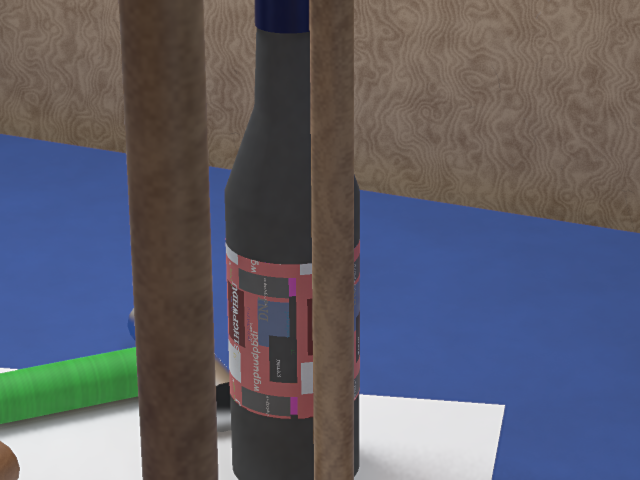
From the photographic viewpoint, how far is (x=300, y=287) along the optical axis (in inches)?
31.79

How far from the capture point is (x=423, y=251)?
3.664 ft

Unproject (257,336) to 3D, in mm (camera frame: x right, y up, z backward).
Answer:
(-28, -43, -821)

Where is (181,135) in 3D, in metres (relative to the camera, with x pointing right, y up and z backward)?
(-0.029, 0.022, -0.382)

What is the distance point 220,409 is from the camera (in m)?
0.900

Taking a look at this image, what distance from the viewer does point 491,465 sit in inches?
34.35

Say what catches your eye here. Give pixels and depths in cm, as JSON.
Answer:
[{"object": "bottle", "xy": [277, 261], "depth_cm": 80.3}]

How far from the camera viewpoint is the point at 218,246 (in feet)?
3.695

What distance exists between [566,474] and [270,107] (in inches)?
8.91

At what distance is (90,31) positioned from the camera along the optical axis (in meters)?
1.295

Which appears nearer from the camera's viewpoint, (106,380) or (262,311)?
(262,311)

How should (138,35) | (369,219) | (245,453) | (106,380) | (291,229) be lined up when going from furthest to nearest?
(369,219) → (106,380) → (245,453) → (291,229) → (138,35)

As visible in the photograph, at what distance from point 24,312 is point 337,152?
0.359 m

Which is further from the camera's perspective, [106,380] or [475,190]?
[475,190]

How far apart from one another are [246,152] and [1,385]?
0.190 metres

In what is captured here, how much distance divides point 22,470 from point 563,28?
465mm

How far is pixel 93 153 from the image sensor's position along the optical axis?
1284 mm

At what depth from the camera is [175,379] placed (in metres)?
0.402
